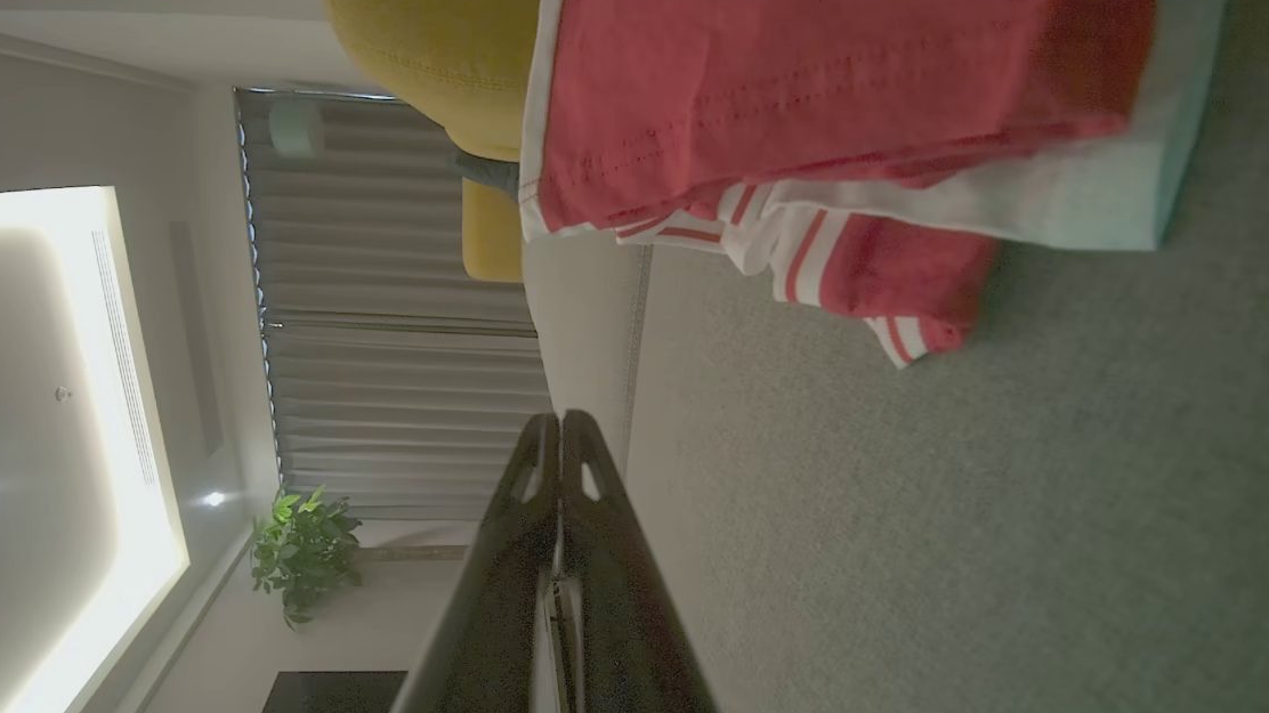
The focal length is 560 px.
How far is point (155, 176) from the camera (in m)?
3.081
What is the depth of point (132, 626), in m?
2.871
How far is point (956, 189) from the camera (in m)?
0.123
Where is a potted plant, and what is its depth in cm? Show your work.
Location: (304, 543)
Edges: (254, 587), (350, 517)
Size in pixels = sqrt((350 - 254)^2 + (587 - 517)^2) = 119 px
Real size: about 70.9 cm
Distance = focal length * real size / size in pixels = 560 * 70.9 / 119 = 333.6 cm
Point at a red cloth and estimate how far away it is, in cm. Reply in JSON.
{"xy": [780, 53], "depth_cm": 11.1}
